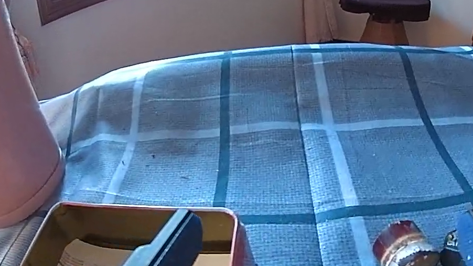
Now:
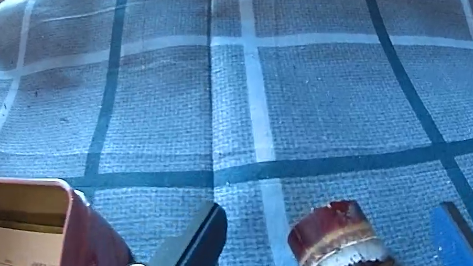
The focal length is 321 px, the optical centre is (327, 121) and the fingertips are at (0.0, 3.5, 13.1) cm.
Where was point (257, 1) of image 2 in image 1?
[332, 96]
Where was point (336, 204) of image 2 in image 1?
[403, 222]
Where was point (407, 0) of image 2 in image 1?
[443, 88]
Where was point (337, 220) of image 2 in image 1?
[404, 230]
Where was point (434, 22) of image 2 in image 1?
[464, 104]
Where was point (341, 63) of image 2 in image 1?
[397, 141]
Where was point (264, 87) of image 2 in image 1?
[345, 159]
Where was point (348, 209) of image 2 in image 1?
[410, 225]
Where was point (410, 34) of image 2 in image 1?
[446, 116]
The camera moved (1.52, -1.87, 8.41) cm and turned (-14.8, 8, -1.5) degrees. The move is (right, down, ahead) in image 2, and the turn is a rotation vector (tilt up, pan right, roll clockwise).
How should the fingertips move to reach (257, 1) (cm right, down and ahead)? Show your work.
In image 1: (332, 96)
Lens distortion: too large to triangulate
Depth by eye ≈ 23.0 cm
Right of the camera ≈ -5.4 cm
Down from the camera ≈ -9.2 cm
From the fingertips = (right, down, depth) - fingertips = (-5.4, -9.2, 23.0) - (0.0, 3.5, 13.1) = (-5.4, -12.7, 9.9) cm
If I closed now, would that point be between the fingertips? no
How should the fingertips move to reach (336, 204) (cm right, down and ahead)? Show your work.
In image 1: (403, 222)
Lens distortion: too large to triangulate
Depth by eye ≈ 12.0 cm
Right of the camera = (x - centre x) × depth / focal length = (336 - 327) × 12.0 / 321 = 0.3 cm
Down from the camera = (y - centre y) × depth / focal length = (204 - 121) × 12.0 / 321 = 3.1 cm
From the fingertips = (right, down, depth) - fingertips = (0.3, 3.1, 12.0) - (0.0, 3.5, 13.1) = (0.3, -0.4, -1.1) cm
If I closed now, would that point be between the fingertips? yes
